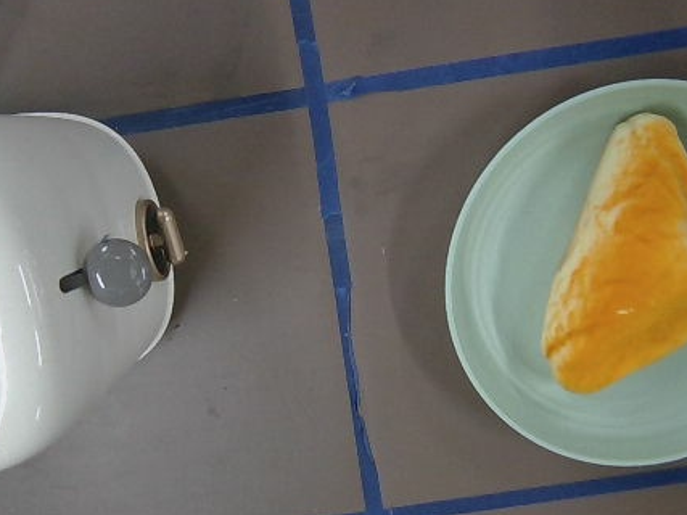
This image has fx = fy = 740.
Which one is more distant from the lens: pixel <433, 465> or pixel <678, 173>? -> pixel <433, 465>
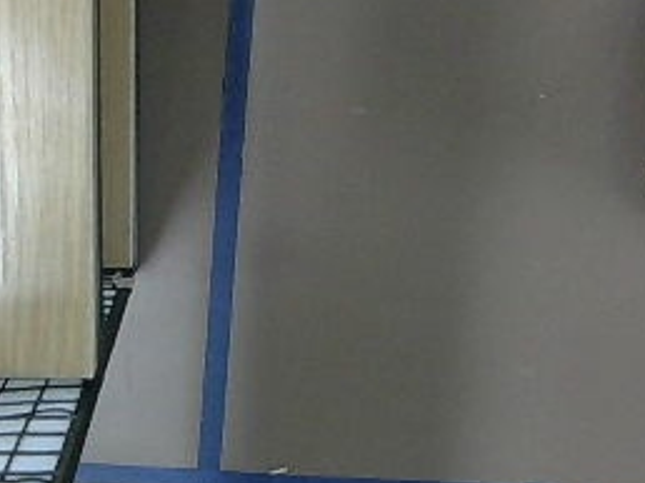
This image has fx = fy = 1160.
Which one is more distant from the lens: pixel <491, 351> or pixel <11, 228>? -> pixel <491, 351>
